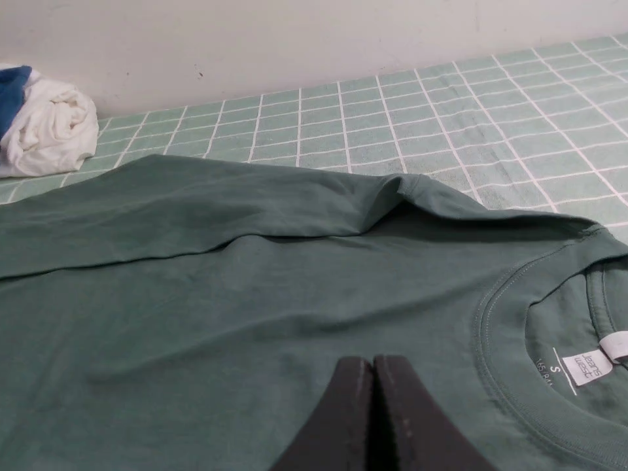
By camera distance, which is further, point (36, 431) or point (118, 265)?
point (118, 265)

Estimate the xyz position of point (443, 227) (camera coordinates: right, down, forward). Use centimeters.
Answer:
(9.5, -0.6, 43.1)

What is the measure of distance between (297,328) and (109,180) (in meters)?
0.311

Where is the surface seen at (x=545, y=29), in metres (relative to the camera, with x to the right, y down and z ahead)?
(0.288, -0.256, 0.729)

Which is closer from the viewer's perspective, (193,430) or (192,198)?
(193,430)

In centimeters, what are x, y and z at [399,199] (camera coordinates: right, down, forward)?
(6.3, -2.7, 43.7)

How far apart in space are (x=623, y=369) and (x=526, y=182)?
8.24 inches

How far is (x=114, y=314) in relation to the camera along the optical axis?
1.350 feet

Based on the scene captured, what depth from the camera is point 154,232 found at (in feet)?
1.603

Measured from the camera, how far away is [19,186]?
0.629 m

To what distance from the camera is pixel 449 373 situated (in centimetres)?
31.3

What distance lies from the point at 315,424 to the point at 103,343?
330mm

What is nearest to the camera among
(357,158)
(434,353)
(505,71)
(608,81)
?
(434,353)

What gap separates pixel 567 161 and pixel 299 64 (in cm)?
38.4

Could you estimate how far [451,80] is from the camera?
2.279ft

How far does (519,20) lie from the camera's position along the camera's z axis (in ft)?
2.366

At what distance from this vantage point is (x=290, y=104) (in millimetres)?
715

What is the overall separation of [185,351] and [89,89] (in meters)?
0.523

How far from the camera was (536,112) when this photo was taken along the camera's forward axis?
1.897ft

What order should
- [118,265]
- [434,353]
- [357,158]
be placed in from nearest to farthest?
1. [434,353]
2. [118,265]
3. [357,158]

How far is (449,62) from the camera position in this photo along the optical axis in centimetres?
75.1

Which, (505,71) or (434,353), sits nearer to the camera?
(434,353)

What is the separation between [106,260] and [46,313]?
0.062 m
